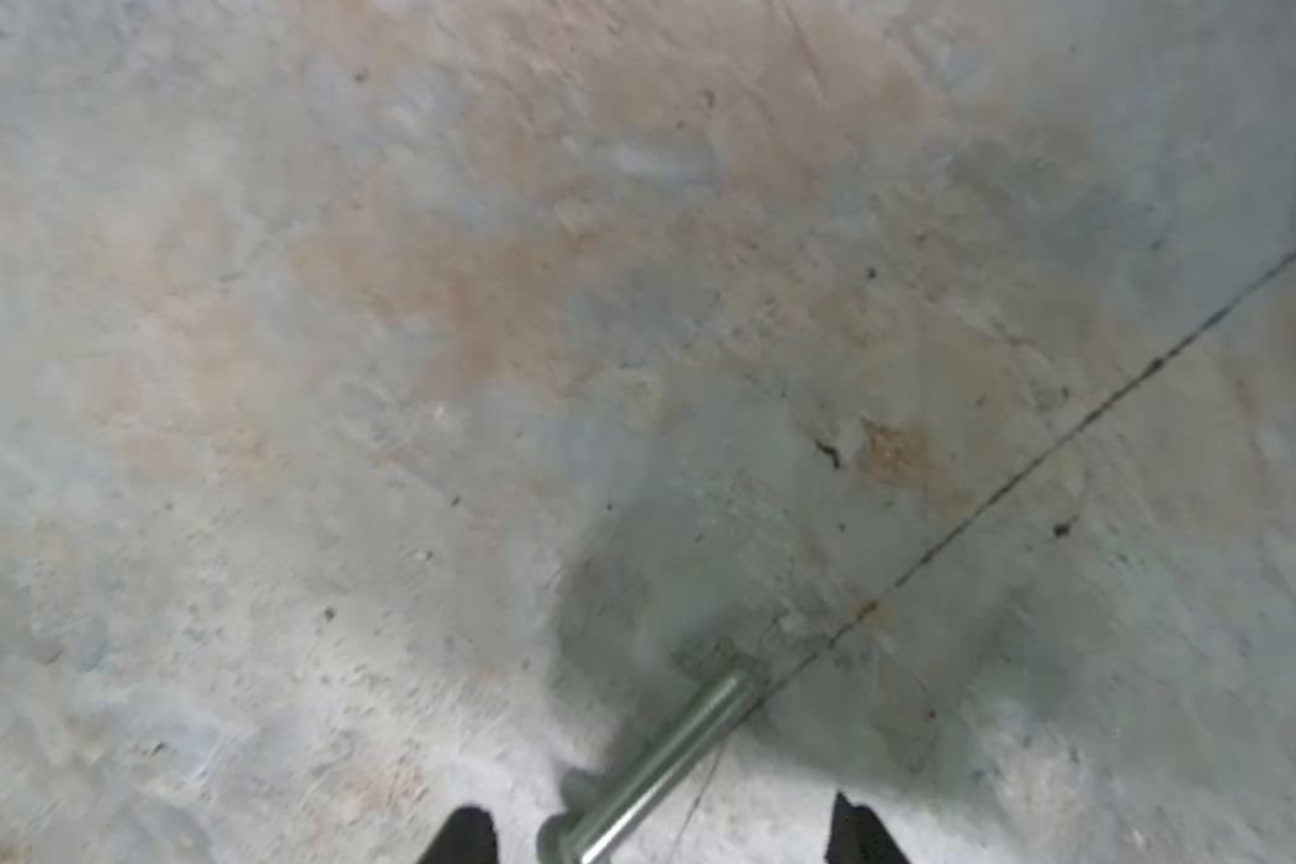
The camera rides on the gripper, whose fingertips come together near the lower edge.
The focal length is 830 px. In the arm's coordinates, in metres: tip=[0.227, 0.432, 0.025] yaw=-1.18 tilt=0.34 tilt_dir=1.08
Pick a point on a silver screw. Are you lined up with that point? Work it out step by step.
Silver screw: pixel (587, 833)
Spot straight below the gripper: (668, 760)
Offset right in the image ≈ -0.011 m
Offset up in the image ≈ -0.014 m
Image right, in the arm's axes = (cos(yaw), sin(yaw)) = (cos(-1.18), sin(-1.18)) = (0.381, -0.925)
Image up, in the arm's axes = (-sin(yaw), cos(yaw)) = (0.925, 0.381)
Move = offset right * image right + offset up * image up = -0.011 * (0.381, -0.925) + (-0.014) * (0.925, 0.381) = (-0.017, 0.005) m
Goal = tip + move = (0.227, 0.432) + (-0.017, 0.005) = (0.210, 0.437) m
Distance to move = sqrt((-0.017)^2 + 0.005^2) = 0.018 m
Lined up (within 0.02 m)? 0.018 < 0.02, so yes
